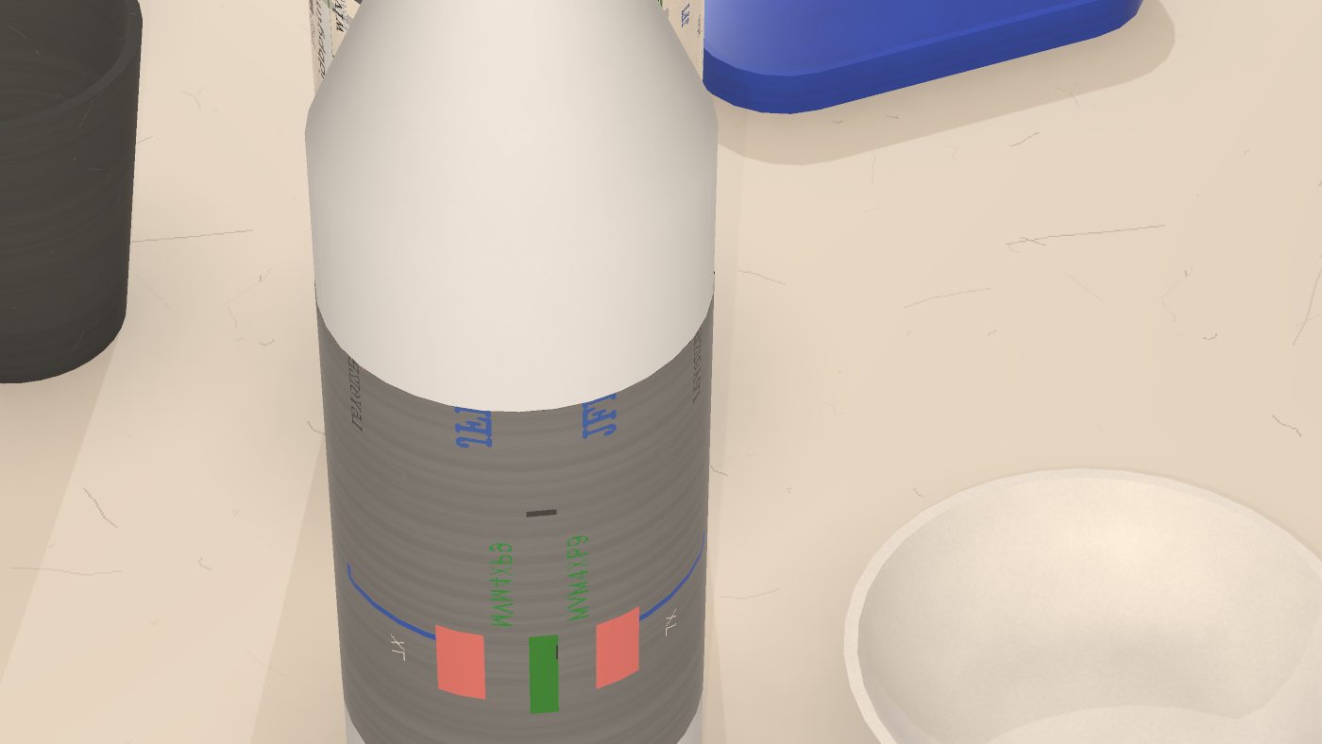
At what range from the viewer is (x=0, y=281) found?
0.872 m

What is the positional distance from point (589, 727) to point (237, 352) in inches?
8.24

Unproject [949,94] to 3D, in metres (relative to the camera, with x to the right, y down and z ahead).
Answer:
(0.077, -0.074, 0.989)

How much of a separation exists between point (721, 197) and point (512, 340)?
298 millimetres

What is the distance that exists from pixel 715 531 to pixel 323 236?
0.214m

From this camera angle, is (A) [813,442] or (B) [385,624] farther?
(A) [813,442]

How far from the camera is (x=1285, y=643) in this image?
823 mm

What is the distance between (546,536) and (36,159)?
0.207m

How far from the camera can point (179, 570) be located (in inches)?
33.61

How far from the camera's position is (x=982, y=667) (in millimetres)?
828

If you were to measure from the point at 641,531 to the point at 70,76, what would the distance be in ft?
0.857

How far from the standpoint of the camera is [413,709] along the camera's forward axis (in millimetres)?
738

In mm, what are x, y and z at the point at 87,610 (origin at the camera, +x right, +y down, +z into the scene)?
(-131, 55, 844)

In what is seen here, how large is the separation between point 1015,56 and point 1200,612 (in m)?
0.217

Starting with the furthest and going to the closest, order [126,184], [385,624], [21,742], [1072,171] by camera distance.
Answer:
1. [1072,171]
2. [126,184]
3. [21,742]
4. [385,624]

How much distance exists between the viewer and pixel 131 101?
0.865 m

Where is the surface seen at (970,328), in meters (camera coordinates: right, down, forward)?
(0.077, -0.011, 0.919)

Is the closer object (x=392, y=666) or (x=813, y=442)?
(x=392, y=666)

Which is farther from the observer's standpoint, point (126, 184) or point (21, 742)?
point (126, 184)

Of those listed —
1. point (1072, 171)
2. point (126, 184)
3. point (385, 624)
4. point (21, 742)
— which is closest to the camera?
point (385, 624)

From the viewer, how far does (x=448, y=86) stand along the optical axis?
25.27 inches

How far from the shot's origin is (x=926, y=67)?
98.9 centimetres

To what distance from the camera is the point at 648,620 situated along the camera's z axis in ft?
2.383
